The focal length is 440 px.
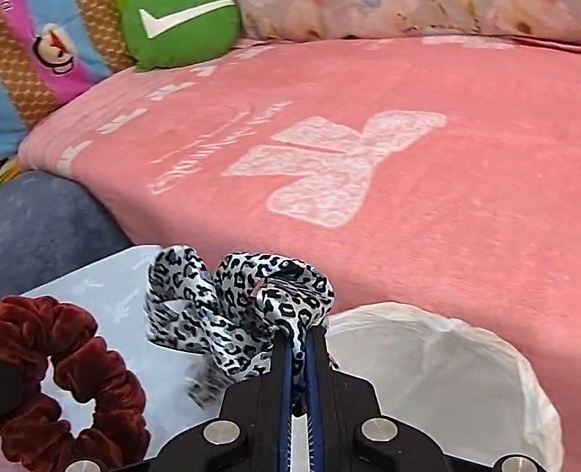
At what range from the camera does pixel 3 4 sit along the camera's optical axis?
83.5cm

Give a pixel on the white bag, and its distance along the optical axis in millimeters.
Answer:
(448, 373), 361 millimeters

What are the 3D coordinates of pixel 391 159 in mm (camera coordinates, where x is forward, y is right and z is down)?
(512, 119, -91)

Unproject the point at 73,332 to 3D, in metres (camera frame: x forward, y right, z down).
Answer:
(0.152, -0.082, 0.037)

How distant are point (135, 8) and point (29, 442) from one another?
130.0 cm

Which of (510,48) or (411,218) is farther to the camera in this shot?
(510,48)

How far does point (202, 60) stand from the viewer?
1185mm

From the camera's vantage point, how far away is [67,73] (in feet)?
3.486

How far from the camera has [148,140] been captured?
75.3 cm

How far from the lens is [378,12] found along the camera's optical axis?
0.919m

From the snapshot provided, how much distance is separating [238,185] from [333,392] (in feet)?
1.509

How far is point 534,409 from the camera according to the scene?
0.262 metres

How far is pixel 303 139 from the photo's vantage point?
604 mm

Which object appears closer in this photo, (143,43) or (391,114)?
(391,114)

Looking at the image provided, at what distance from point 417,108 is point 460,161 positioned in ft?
0.530

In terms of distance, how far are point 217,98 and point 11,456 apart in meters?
0.810

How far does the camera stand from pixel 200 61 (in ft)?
3.883

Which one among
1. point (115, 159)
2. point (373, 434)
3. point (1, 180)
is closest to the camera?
point (373, 434)
